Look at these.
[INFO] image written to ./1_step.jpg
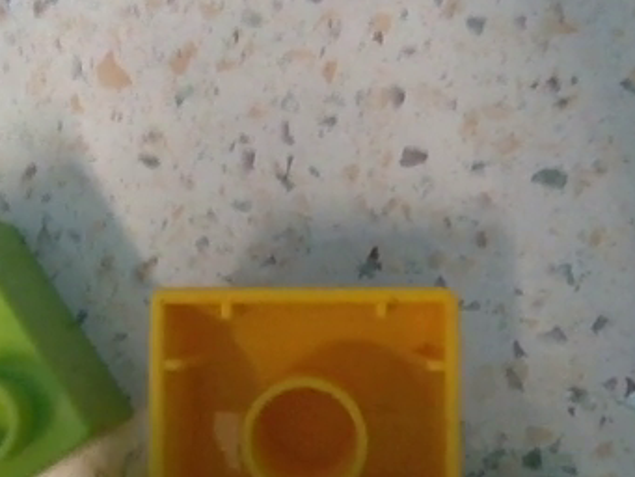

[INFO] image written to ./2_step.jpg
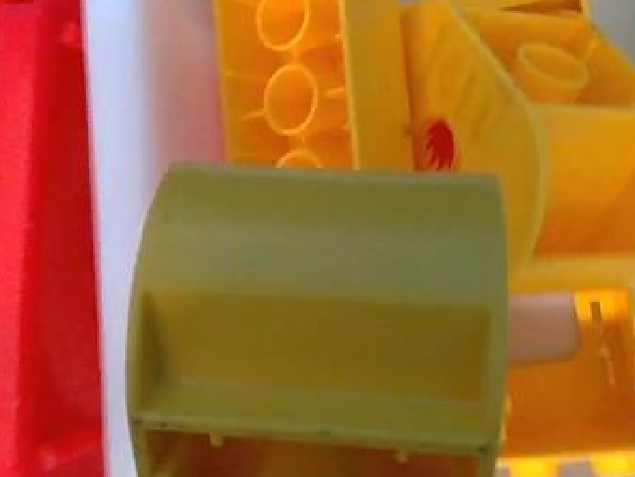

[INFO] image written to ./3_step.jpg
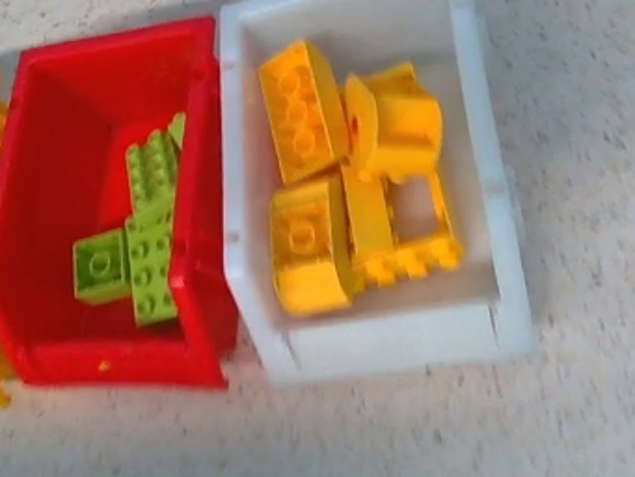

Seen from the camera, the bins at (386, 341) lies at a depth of 31.9 centimetres.
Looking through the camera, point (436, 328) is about 31.2 centimetres away.
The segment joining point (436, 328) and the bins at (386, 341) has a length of 2.3 centimetres.
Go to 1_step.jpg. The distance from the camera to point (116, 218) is 9.9 centimetres.
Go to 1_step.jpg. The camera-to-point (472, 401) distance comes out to 9.6 centimetres.
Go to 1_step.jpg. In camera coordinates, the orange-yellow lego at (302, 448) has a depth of 8.3 centimetres.
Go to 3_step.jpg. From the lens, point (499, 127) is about 37.8 centimetres away.
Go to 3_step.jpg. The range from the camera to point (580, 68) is 37.4 centimetres.
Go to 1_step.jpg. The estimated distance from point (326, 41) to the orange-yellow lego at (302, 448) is 5.4 centimetres.
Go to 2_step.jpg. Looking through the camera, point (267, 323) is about 6.2 centimetres away.
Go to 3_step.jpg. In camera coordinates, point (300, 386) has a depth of 36.6 centimetres.
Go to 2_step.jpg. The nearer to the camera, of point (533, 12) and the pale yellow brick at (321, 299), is the pale yellow brick at (321, 299).
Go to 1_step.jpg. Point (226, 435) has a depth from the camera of 8.4 centimetres.
